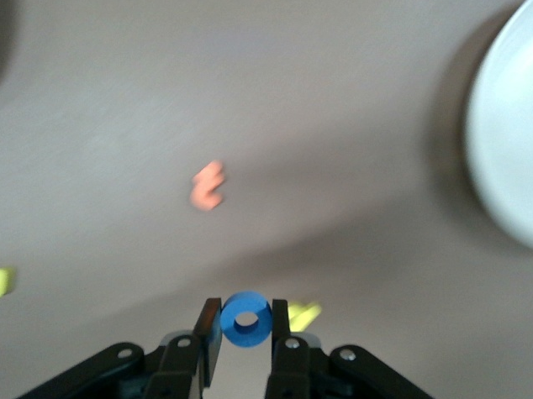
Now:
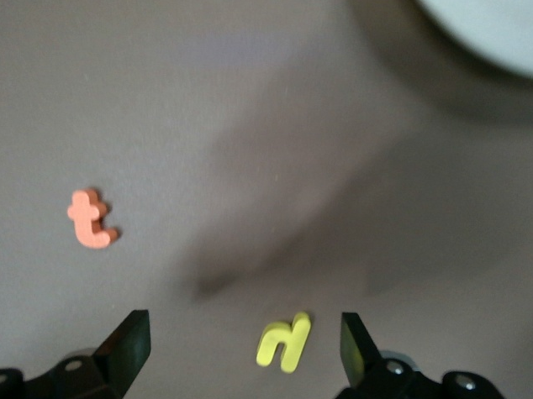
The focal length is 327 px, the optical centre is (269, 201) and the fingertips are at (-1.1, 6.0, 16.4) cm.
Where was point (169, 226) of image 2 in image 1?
[254, 203]
